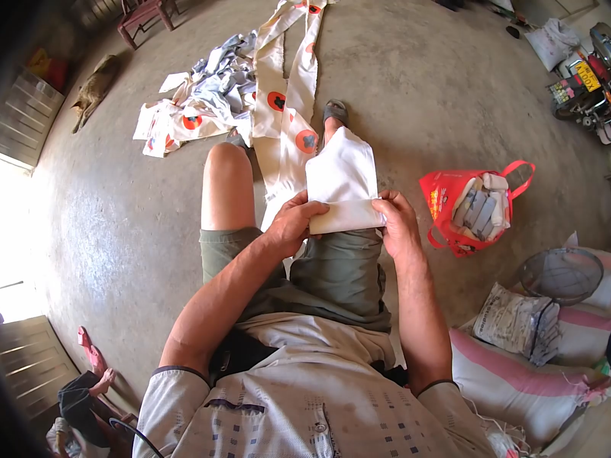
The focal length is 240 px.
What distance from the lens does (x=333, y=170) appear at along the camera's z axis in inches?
16.44

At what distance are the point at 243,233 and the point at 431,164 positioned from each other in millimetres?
860

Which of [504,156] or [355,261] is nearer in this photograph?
[355,261]

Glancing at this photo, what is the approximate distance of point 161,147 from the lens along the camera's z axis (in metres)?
0.833

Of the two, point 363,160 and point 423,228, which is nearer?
point 363,160

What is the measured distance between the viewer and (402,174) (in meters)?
0.869

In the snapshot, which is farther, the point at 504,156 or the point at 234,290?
the point at 504,156

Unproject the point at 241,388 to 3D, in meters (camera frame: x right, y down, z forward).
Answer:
(-0.094, 0.212, 0.256)

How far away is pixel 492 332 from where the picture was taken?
68.8 cm

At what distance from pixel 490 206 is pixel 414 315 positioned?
56.5 cm

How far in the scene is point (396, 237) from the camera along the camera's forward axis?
1.247 ft

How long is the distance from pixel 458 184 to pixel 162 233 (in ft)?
3.778

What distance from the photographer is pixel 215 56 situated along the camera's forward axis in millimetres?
813

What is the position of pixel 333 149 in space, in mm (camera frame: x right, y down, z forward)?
(52, -154, 436)

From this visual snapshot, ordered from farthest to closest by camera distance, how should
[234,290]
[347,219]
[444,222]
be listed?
[444,222] → [347,219] → [234,290]

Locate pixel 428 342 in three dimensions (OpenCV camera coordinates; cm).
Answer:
(20.4, 19.5, 32.6)

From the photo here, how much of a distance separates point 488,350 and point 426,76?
137.5 cm

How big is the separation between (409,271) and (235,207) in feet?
1.056

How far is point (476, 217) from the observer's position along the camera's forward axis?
629 millimetres

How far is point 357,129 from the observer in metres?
0.886

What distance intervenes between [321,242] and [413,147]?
716 mm

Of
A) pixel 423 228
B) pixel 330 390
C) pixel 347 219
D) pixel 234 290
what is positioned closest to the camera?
pixel 330 390

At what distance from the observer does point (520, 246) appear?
0.870 metres
